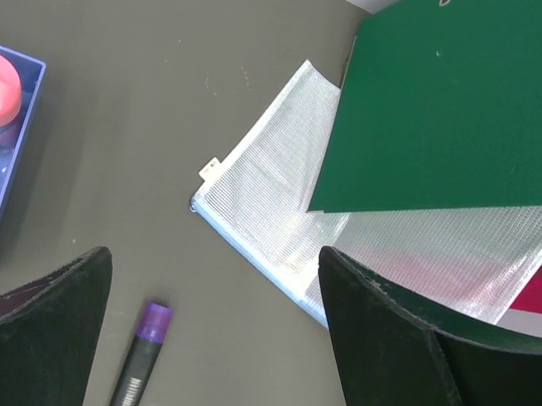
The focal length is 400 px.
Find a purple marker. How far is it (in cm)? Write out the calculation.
Position in the image: (147, 343)
Edges: (125, 358), (151, 368)
Span in pixels = sqrt((151 - 125)^2 + (368 - 358)^2) = 28 px
Physical span ≈ 2.5 cm
Depth = focal length * physical span / span in pixels = 400 * 2.5 / 28 = 35.7 cm
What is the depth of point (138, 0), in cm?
40.7
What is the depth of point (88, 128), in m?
0.373
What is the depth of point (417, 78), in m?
0.394
